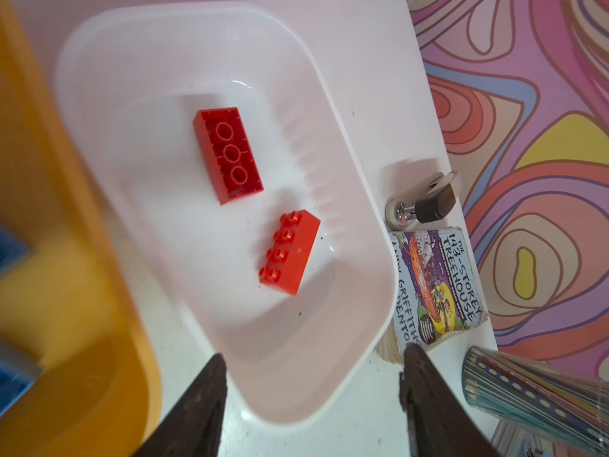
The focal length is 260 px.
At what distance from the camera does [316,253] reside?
0.835 feet

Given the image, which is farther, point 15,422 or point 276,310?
point 276,310

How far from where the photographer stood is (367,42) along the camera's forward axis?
0.336 m

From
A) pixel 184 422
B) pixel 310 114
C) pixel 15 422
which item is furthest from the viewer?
pixel 310 114

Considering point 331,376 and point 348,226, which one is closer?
point 331,376

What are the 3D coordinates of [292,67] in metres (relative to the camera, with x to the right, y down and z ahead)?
(-0.010, -0.117, 0.197)

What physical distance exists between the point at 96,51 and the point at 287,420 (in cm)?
21.4

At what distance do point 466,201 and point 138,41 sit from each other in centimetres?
54.3

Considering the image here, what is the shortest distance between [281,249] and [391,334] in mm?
155

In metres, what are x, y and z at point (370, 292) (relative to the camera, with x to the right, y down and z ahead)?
(0.059, 0.054, 0.235)

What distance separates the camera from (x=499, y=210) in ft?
1.521

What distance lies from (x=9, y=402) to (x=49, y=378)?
0.079ft

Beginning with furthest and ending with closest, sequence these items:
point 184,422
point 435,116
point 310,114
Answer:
1. point 435,116
2. point 310,114
3. point 184,422

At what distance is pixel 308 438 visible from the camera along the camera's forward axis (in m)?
0.237

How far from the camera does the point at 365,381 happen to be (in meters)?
0.284

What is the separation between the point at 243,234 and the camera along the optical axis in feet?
0.691

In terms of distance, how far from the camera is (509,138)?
424 mm

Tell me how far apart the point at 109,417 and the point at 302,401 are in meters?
0.114

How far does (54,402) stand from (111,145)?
0.141 metres

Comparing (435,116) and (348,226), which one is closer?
(348,226)

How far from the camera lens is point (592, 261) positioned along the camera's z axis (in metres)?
0.397

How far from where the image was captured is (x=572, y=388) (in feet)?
1.049

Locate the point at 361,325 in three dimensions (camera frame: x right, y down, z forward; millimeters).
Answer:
(48, 76, 219)
